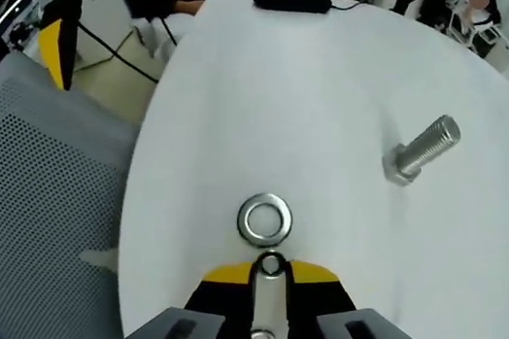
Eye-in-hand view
**Question:** What's the small washer @ 261,199's width?
**Answer:** 3.6 cm

**Question:** How far back from the lens is the small washer @ 261,199?
**Answer:** 13.8 cm

**Question:** what is distance of the large bolt to the camera
**Answer:** 12.4 cm

